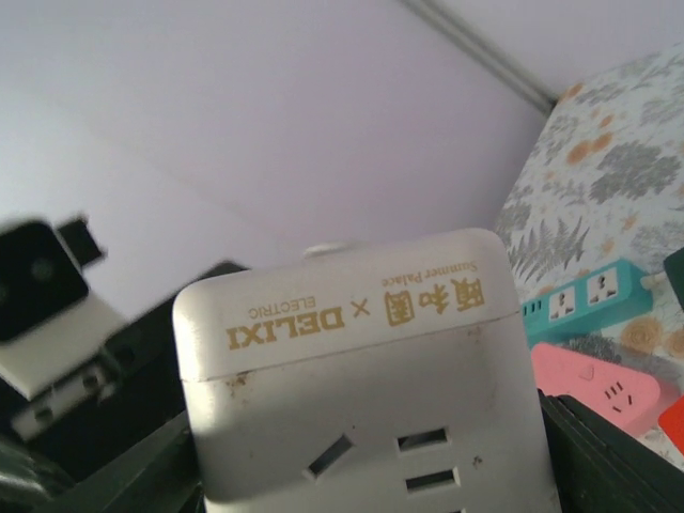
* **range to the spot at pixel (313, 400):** 6.8 cm
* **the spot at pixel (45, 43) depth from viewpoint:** 63.7 cm
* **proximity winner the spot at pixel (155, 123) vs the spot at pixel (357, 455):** the spot at pixel (357, 455)
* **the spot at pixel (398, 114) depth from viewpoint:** 75.6 cm
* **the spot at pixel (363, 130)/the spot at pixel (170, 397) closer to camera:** the spot at pixel (170, 397)
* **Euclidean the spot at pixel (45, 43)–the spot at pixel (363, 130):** 44.7 cm
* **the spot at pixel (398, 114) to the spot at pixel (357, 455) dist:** 74.4 cm
